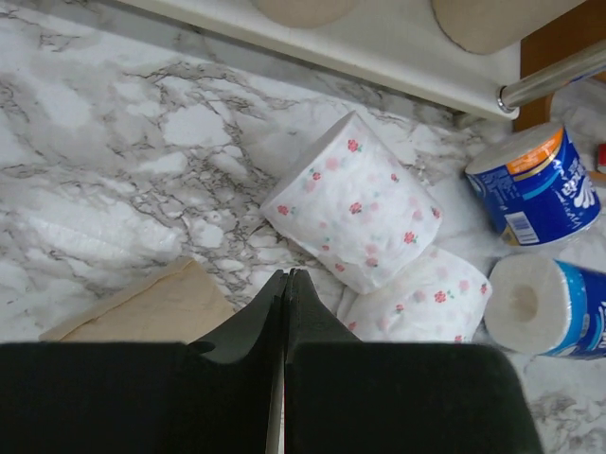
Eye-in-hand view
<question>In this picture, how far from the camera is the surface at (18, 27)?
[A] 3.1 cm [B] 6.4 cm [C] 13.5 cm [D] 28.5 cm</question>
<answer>[D] 28.5 cm</answer>
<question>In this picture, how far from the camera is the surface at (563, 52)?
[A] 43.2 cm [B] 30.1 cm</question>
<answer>[A] 43.2 cm</answer>
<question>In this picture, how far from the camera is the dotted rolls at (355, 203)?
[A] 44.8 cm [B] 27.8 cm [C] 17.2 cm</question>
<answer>[B] 27.8 cm</answer>
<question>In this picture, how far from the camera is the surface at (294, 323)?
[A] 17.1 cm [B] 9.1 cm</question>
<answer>[B] 9.1 cm</answer>
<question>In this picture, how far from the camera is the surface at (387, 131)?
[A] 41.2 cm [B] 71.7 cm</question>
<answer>[A] 41.2 cm</answer>
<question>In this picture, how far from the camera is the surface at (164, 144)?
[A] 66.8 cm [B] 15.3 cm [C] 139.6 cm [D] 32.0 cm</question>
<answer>[D] 32.0 cm</answer>
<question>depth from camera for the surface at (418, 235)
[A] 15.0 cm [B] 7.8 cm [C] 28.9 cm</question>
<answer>[C] 28.9 cm</answer>
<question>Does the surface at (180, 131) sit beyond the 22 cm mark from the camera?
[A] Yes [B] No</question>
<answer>[A] Yes</answer>
